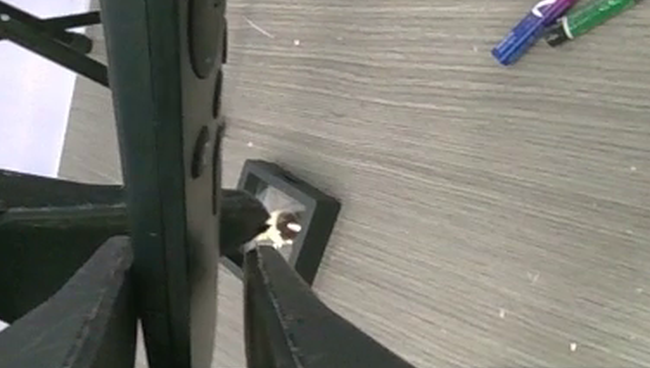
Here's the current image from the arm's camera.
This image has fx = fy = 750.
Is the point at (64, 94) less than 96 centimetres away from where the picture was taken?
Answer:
yes
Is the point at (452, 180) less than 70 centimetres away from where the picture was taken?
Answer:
yes
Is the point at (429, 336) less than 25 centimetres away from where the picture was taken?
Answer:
no
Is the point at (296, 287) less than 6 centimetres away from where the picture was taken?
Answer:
no
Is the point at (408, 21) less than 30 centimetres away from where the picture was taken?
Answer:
no
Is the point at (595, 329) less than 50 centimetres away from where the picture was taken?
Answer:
yes
